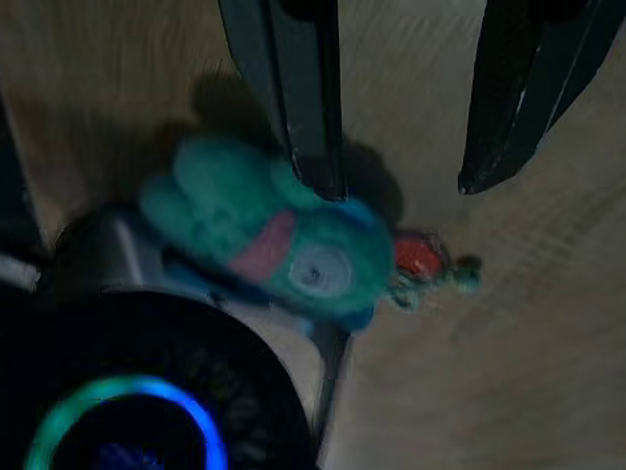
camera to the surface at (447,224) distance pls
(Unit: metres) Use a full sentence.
The range from the camera to the surface at (447,224) is 0.299 metres.

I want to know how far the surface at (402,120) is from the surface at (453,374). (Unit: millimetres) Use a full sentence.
The real-world distance between the surface at (402,120) and the surface at (453,374) is approximately 279 millimetres.

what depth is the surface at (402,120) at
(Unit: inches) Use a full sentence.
Along the camera's viewing axis, the surface at (402,120) is 9.8 inches out.

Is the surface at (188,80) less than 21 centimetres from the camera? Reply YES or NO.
NO

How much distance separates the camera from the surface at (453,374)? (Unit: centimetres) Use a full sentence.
The z-distance from the camera to the surface at (453,374) is 45.3 centimetres.

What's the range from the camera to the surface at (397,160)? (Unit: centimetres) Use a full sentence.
The surface at (397,160) lies at roughly 26.8 centimetres from the camera.

